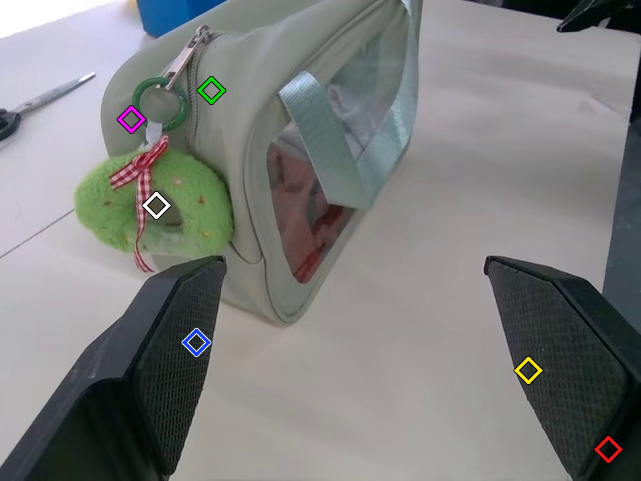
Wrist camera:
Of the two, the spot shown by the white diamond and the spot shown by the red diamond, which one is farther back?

the spot shown by the white diamond

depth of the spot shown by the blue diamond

8.1 cm

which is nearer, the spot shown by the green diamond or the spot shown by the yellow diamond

the spot shown by the yellow diamond

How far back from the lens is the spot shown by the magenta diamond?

16.9 cm

